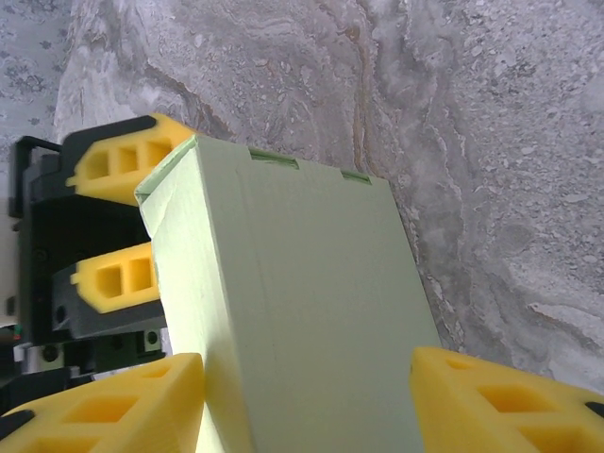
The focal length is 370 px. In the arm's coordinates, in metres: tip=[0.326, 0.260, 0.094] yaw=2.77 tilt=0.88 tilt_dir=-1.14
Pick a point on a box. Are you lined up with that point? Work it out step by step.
Box: pixel (302, 283)
Where the gripper would land if lowered vertically: (307, 366)
Offset right in the picture ~ -0.008 m
Offset up in the picture ~ 0.020 m
Picture right, in the arm's axes = (cos(yaw), sin(yaw)) = (cos(2.77), sin(2.77)) = (-0.932, 0.363)
Picture up, in the arm's axes = (-sin(yaw), cos(yaw)) = (-0.363, -0.932)
Move = offset right * picture right + offset up * picture up = -0.008 * (-0.932, 0.363) + 0.020 * (-0.363, -0.932) = (0.000, -0.022) m
New position = tip + move = (0.326, 0.260) + (0.000, -0.022) = (0.326, 0.238) m
Distance to move = sqrt(0.000**2 + (-0.022)**2) = 0.022 m
Lined up (within 0.02 m)? 0.022 >= 0.02, so no
